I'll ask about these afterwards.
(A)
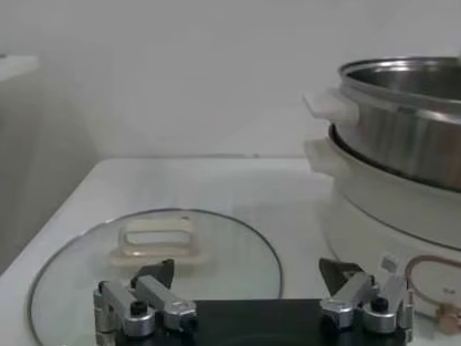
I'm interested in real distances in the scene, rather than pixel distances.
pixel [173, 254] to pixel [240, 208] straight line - 0.18 metres
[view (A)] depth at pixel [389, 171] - 0.32 metres
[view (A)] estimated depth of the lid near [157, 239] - 0.40 metres
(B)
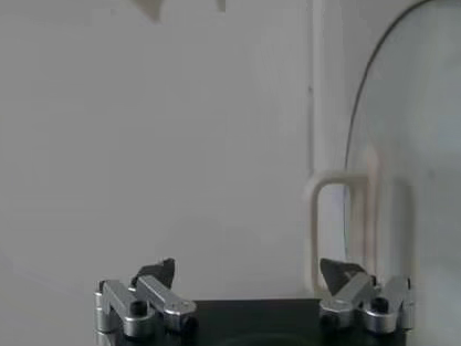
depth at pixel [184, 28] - 0.58 metres
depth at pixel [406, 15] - 0.23 metres
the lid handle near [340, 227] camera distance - 0.42 metres
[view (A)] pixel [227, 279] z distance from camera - 0.41 metres
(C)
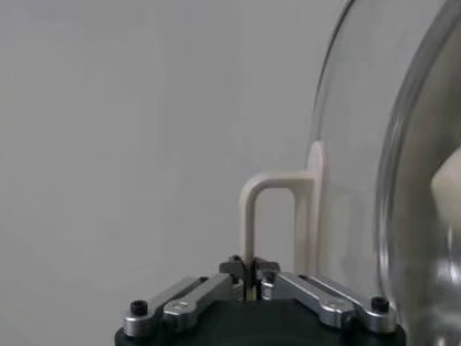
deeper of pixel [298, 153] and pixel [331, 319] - pixel [298, 153]
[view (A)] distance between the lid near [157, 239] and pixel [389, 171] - 0.25 metres
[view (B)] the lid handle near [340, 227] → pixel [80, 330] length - 0.51 metres
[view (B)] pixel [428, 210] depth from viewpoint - 0.22 metres
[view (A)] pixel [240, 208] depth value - 0.57 metres
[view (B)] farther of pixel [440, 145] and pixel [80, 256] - pixel [80, 256]
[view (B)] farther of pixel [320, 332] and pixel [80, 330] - pixel [80, 330]
